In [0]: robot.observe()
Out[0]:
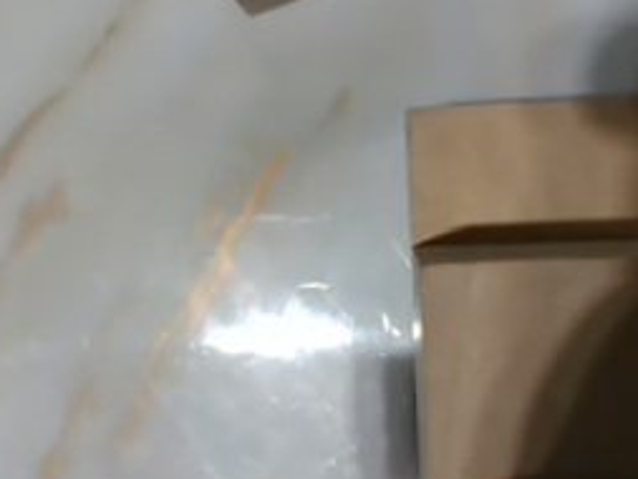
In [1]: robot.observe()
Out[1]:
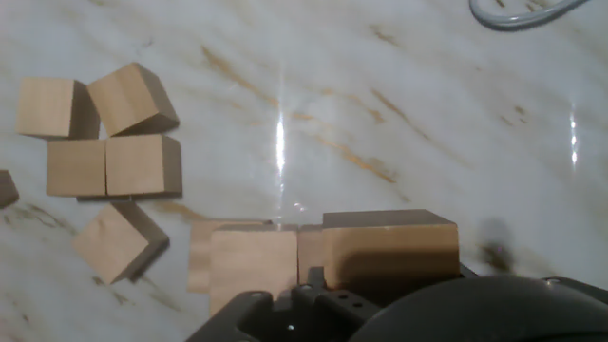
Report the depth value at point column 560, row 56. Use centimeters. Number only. 41.4
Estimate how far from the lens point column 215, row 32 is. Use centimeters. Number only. 42.3
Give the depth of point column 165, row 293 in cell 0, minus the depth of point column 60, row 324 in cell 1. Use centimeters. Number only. -10.6
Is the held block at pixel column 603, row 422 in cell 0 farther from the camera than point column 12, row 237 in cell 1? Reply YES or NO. NO
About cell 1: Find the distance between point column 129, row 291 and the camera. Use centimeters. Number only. 41.0
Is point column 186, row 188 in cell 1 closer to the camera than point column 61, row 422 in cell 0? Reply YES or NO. NO
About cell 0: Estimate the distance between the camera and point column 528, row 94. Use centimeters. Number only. 29.4
